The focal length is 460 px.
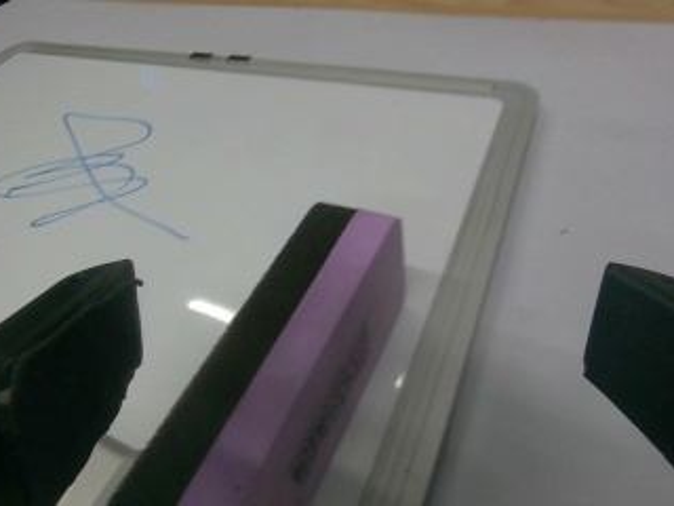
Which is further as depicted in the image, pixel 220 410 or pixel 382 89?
pixel 382 89

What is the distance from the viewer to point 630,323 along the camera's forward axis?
0.08 m

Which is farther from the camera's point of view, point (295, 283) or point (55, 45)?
point (55, 45)

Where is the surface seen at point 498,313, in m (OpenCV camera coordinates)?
(0.063, 0.024, 0.183)

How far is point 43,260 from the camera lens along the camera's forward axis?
0.22m

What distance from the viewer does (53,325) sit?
0.06 metres

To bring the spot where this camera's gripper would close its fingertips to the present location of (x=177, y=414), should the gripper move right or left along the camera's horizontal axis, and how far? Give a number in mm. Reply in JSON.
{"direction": "left", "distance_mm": 42}

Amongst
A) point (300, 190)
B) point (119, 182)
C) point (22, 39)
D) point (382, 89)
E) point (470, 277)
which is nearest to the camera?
point (470, 277)

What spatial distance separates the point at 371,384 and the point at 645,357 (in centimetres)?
9.7

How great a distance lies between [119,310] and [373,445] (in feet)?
0.34

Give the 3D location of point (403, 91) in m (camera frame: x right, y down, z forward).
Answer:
(0.039, -0.096, 0.275)

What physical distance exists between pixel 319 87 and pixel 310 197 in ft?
0.32

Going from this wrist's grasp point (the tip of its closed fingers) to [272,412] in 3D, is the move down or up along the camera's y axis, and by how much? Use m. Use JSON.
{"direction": "down", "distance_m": 0.029}

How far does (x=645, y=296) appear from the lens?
78 millimetres

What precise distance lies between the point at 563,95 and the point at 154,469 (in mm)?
273

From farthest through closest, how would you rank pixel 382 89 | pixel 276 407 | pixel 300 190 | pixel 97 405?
1. pixel 382 89
2. pixel 300 190
3. pixel 276 407
4. pixel 97 405

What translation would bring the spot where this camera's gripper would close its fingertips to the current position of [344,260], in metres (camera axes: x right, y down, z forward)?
(-0.001, -0.006, 0.021)

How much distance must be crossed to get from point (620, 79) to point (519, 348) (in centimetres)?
19.0

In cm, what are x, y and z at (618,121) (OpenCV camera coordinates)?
(14.7, -6.9, 24.5)

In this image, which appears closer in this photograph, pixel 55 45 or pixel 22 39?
pixel 55 45

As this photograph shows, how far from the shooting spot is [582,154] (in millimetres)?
233

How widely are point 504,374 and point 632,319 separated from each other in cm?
9.3

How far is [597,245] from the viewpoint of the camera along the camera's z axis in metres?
0.20

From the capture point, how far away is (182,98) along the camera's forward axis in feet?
1.00

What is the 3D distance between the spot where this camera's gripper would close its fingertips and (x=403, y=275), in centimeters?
5.9

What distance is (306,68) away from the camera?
30.6cm

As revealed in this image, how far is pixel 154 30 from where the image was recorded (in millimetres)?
408
